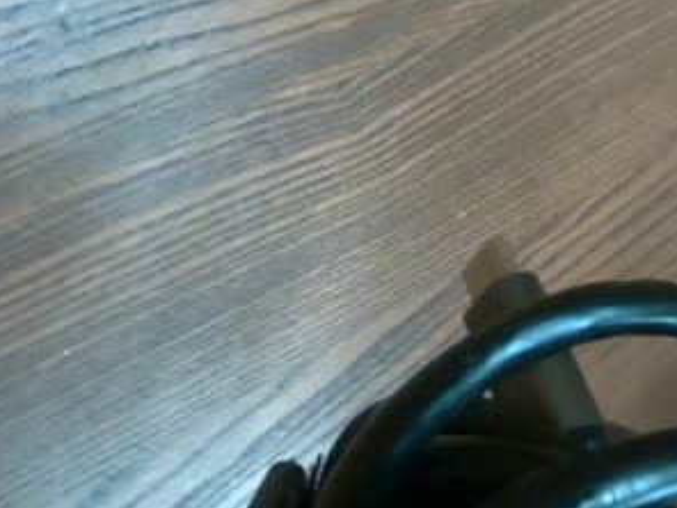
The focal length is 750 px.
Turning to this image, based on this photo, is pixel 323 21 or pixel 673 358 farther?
pixel 673 358

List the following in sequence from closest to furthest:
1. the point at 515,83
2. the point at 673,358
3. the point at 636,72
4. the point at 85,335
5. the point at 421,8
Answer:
the point at 85,335 < the point at 421,8 < the point at 515,83 < the point at 636,72 < the point at 673,358

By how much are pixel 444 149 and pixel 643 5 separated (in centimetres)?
11.9

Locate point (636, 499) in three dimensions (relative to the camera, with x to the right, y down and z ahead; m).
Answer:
(0.031, 0.026, 0.077)

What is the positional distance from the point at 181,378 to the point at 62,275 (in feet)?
0.180

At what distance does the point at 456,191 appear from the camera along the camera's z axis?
0.299 metres

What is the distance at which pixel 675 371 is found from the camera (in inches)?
14.34

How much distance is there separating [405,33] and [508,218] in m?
0.088

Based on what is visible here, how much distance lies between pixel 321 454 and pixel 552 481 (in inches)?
8.82

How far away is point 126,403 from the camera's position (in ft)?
0.853

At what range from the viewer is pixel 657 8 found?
326mm

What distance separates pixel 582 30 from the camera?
1.023 feet

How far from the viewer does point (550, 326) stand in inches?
3.46

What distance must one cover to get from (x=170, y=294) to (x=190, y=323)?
0.52 inches

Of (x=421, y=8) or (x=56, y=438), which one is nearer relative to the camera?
(x=56, y=438)

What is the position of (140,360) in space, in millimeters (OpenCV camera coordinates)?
(-68, 37, 259)

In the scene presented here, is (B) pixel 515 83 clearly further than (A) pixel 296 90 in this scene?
Yes

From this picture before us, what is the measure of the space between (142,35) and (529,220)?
17.2 cm

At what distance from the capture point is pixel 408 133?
0.287m

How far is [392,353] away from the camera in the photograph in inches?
11.77

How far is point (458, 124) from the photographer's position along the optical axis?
0.295m

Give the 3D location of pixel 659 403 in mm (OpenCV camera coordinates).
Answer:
(159, 74, 362)

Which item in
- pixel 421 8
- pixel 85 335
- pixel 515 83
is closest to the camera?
pixel 85 335
